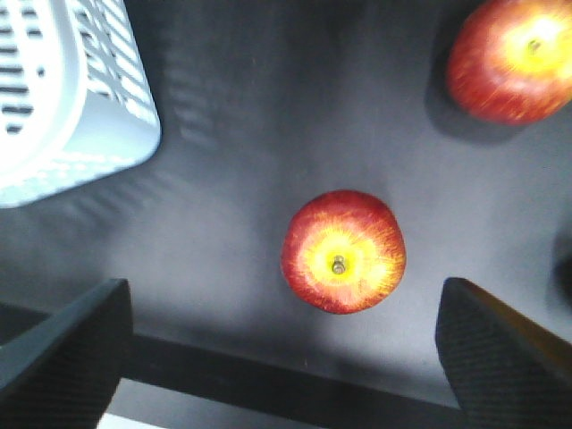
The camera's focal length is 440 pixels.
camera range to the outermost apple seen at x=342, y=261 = 24 cm
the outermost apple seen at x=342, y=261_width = 7 cm
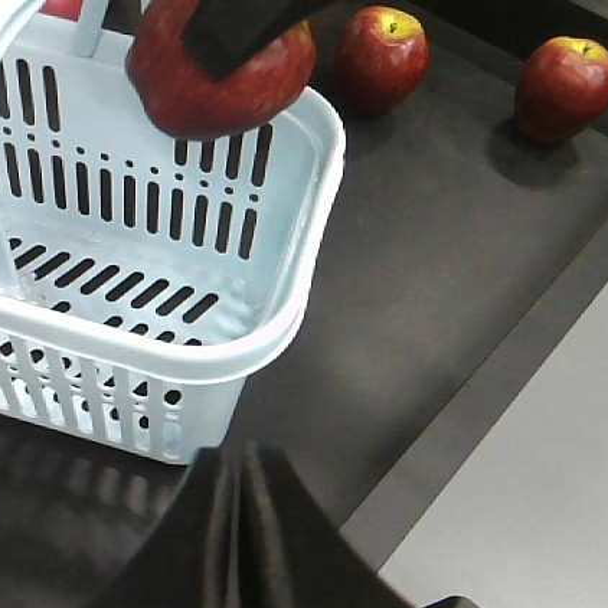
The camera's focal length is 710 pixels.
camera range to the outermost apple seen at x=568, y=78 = 58 cm
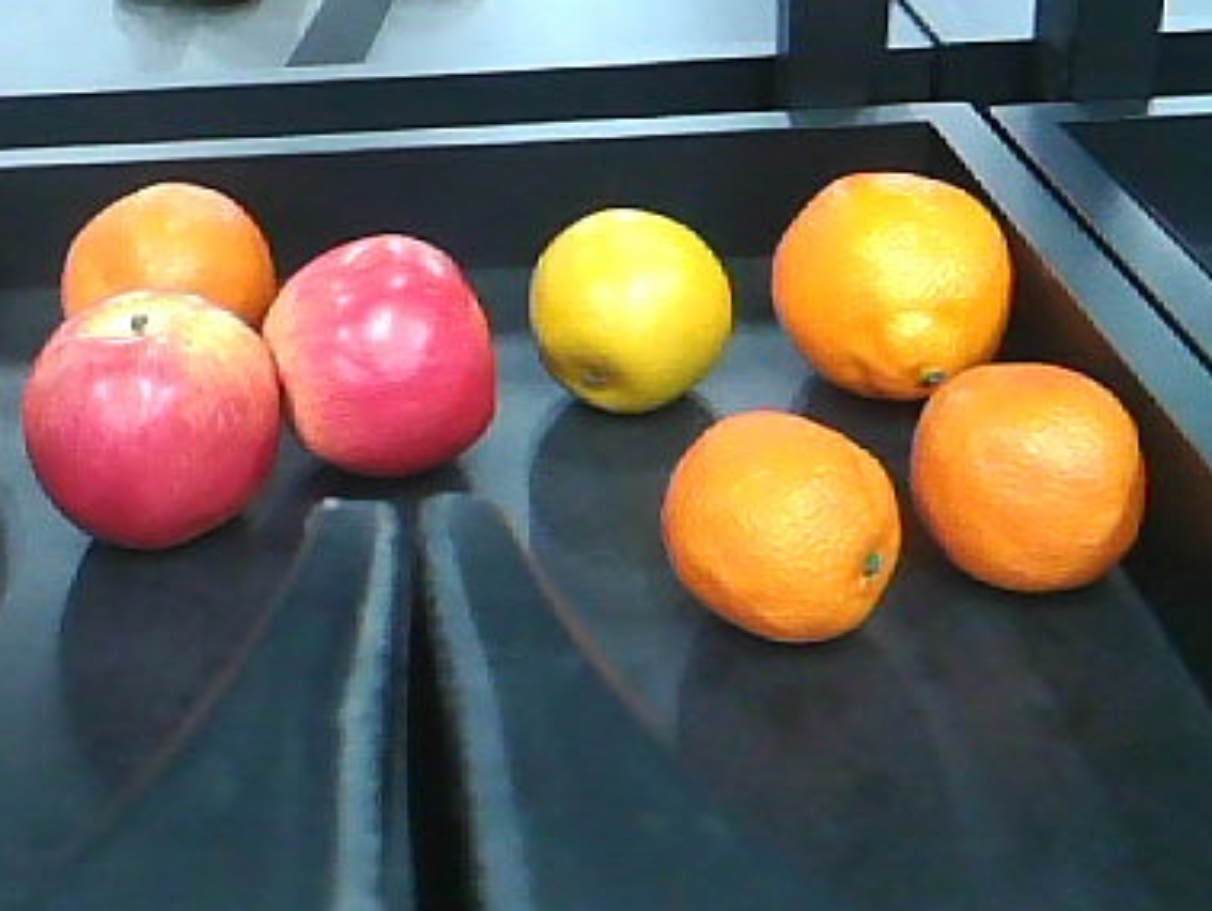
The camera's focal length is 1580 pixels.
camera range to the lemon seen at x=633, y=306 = 64 cm
